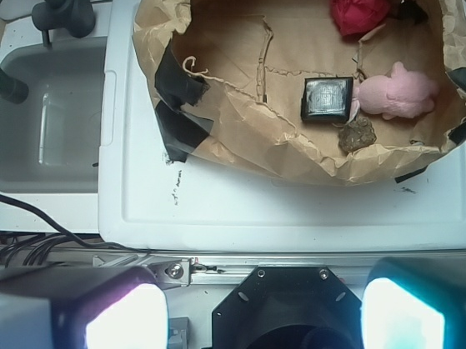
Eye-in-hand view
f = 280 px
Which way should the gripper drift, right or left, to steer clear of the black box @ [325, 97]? left
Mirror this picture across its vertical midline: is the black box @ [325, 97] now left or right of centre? left
